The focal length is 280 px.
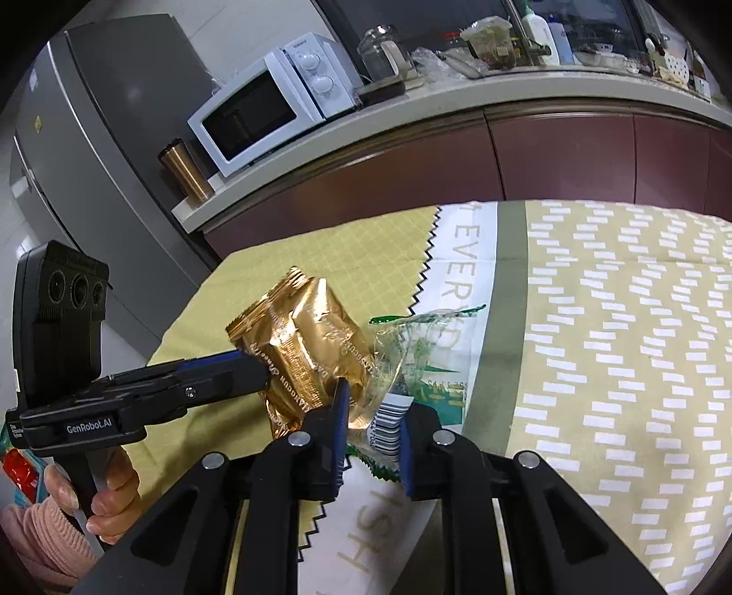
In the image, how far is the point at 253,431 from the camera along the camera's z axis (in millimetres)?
164

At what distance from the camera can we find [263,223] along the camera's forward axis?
60.2 centimetres

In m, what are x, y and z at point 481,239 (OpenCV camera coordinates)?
(0.081, -0.055, 0.183)

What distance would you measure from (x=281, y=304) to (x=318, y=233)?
18.5 centimetres

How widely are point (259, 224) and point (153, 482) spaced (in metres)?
0.580

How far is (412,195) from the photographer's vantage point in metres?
0.508

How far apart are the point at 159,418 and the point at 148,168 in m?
0.815

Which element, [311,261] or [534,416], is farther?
[311,261]

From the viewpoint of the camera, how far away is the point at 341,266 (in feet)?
0.787

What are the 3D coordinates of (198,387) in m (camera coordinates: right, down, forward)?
(-0.067, 0.028, 0.094)

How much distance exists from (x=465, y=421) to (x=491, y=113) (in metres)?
0.492

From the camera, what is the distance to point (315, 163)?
1.587 ft

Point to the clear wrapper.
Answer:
(403,348)

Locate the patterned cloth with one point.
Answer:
(618, 321)

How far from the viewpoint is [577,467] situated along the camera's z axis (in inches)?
3.14

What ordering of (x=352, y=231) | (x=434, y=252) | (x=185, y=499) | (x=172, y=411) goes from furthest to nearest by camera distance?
(x=352, y=231), (x=434, y=252), (x=172, y=411), (x=185, y=499)

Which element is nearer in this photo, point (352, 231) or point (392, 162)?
point (352, 231)

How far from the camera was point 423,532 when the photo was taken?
0.091 m

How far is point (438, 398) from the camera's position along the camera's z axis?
0.394 feet
